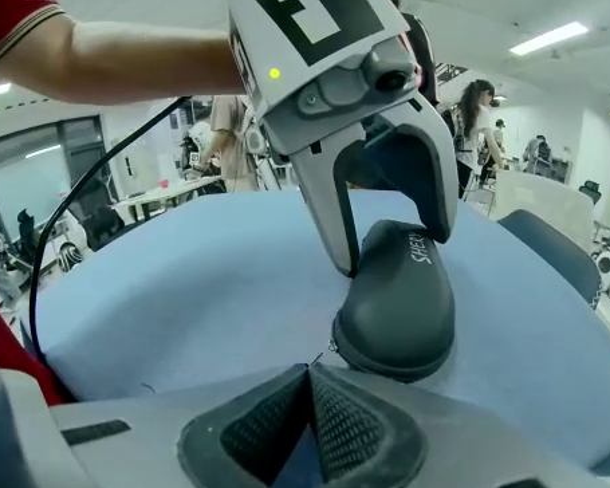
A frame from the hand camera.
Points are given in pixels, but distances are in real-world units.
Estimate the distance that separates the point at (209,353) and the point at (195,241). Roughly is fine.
0.25 meters.

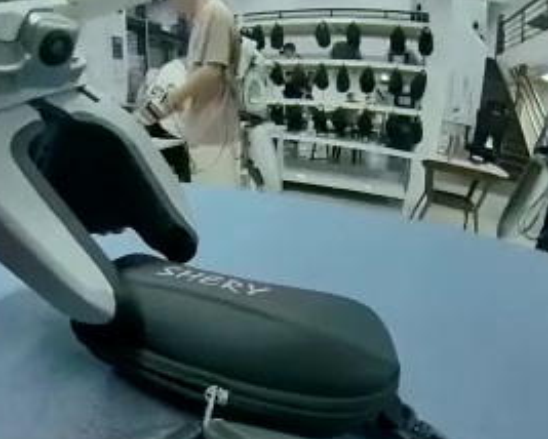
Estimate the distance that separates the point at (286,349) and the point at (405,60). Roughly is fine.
3.69 meters.

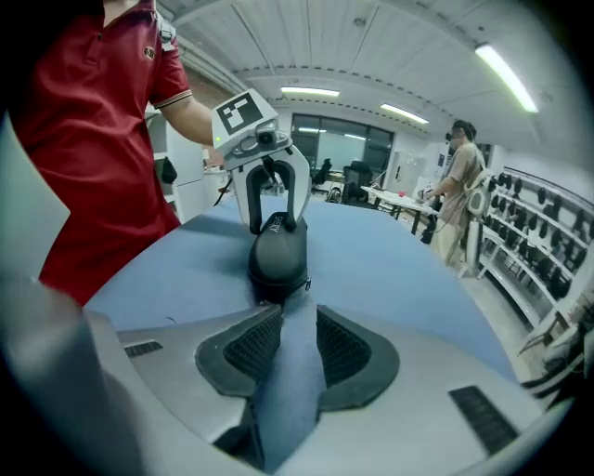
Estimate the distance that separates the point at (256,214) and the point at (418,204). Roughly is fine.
1.74 meters.

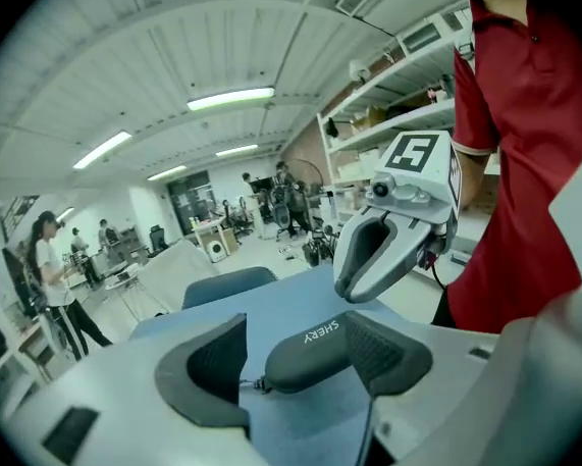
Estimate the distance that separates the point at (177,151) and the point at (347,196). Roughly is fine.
4.65 meters.

